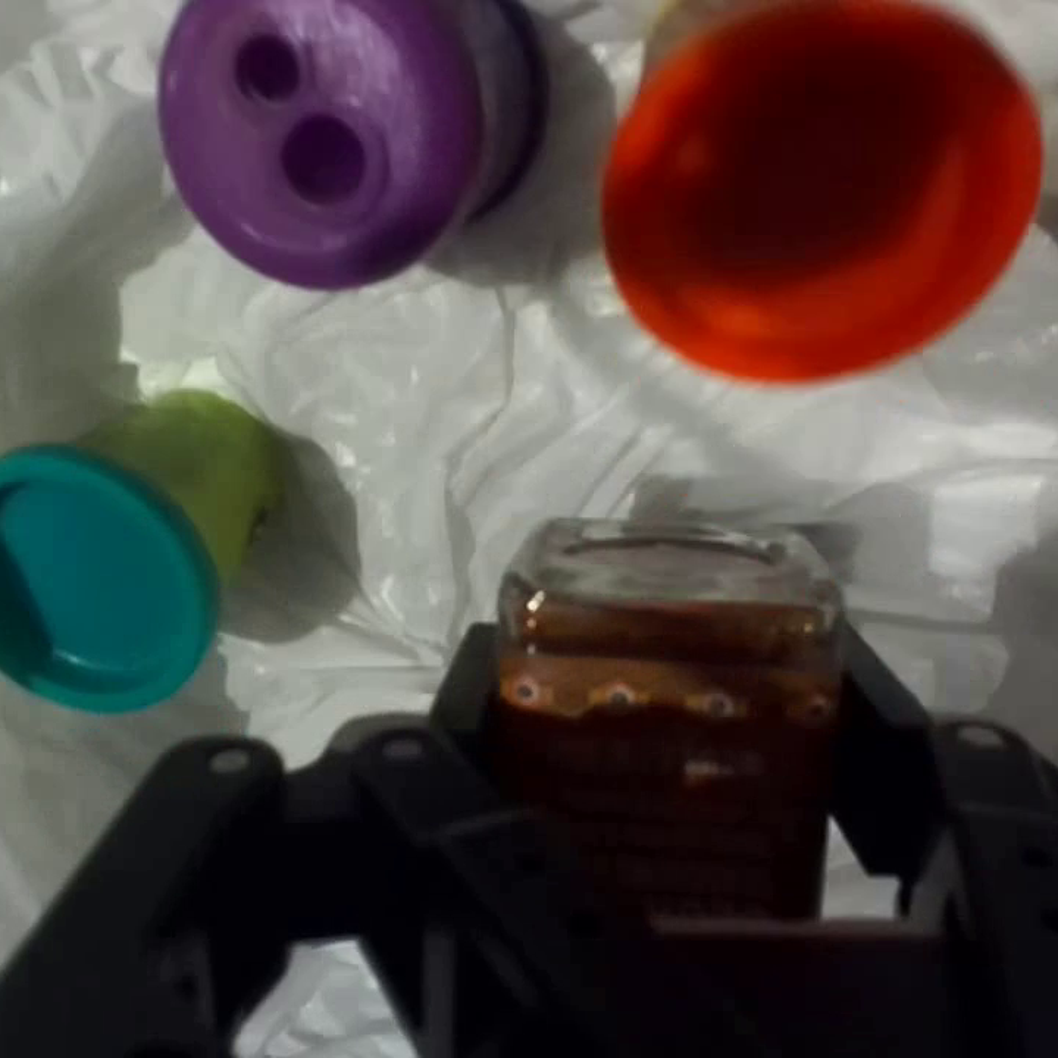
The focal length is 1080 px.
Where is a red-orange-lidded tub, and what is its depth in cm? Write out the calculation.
Location: (813, 207)
Edges: (603, 192), (1039, 192)
Size in pixels = 1039 - 603 = 436 px
Physical size ≈ 5.1 cm
Depth = focal length * physical size / size in pixels = 1080 * 5.1 / 436 = 12.6 cm
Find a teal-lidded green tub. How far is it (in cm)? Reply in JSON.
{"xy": [100, 573], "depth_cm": 18.8}
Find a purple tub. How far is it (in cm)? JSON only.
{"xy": [387, 140], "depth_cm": 13.9}
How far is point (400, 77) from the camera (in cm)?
13.6
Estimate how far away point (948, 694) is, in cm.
21.2
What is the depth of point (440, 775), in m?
0.12
